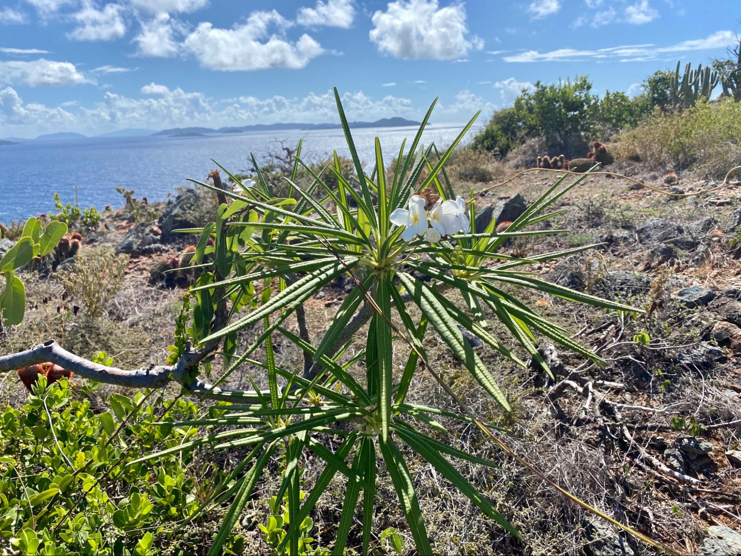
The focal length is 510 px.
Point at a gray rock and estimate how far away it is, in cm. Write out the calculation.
Location: (663, 233)
Opposite edges: (638, 227), (692, 241)
Span in the image = √((692 − 638)² + (241 − 227)²) = 56 px
Actual span ≈ 40.4 cm
Depth = focal length × actual span / span in the image = 510 × 40.4 / 56 = 367.9 cm
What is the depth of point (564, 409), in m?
2.57
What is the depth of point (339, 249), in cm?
178.8
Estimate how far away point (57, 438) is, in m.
2.07
